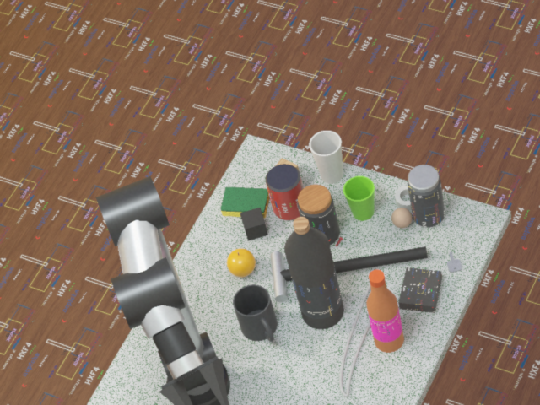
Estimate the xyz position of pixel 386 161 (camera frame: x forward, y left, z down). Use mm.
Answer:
(4953, -332, -116)

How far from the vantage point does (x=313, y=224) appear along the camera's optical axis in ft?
11.768

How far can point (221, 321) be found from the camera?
3.591 m

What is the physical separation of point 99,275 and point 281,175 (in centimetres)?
135.0

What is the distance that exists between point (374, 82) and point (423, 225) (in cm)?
154.9

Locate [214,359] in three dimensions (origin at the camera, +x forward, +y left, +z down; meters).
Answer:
(2.997, 0.095, 0.269)

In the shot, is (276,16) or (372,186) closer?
(372,186)

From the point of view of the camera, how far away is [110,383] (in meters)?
3.544

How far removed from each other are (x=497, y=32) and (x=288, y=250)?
6.583 ft

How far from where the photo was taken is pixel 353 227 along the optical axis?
3.677 meters

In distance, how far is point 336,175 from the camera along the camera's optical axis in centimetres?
373.0

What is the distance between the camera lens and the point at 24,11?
18.164 ft

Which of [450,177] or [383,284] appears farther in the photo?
[450,177]

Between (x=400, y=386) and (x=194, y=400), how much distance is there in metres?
0.407

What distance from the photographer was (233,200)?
147.21 inches

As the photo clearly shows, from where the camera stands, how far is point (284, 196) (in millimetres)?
3640

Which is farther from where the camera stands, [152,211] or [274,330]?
[274,330]

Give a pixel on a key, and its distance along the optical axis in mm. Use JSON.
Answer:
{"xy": [454, 264], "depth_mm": 3578}
